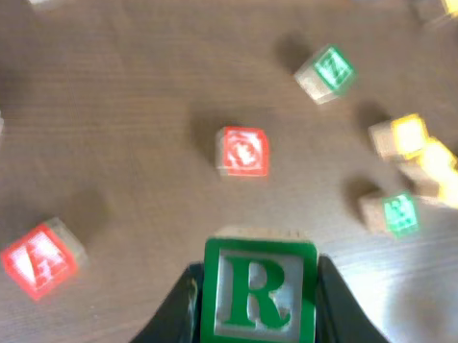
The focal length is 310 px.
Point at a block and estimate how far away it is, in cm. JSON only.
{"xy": [326, 75], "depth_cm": 26.1}
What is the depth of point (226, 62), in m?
0.268
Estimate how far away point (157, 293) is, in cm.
24.1
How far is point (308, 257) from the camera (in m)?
0.089
